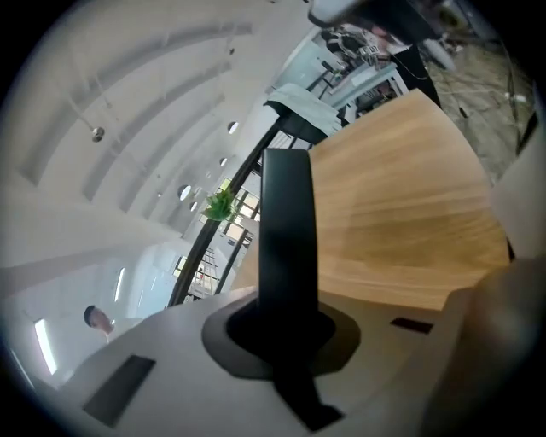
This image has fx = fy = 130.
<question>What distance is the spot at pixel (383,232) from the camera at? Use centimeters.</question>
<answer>18.0</answer>
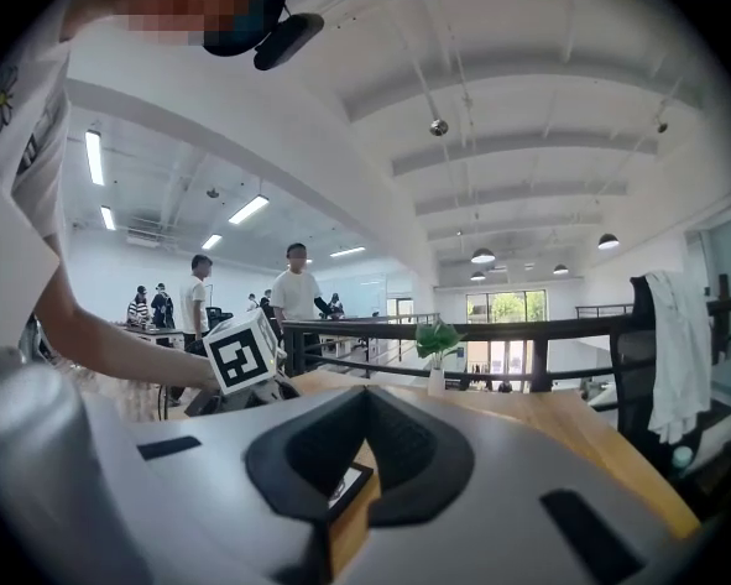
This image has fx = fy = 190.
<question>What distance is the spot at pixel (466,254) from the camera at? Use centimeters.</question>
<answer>527.5</answer>
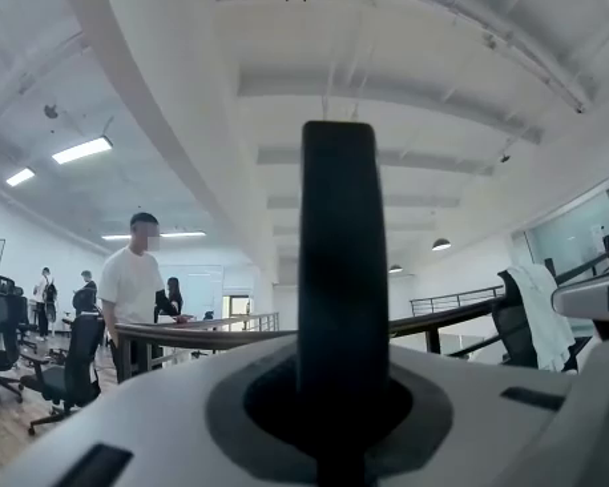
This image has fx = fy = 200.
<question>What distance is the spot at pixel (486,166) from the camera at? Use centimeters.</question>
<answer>310.9</answer>
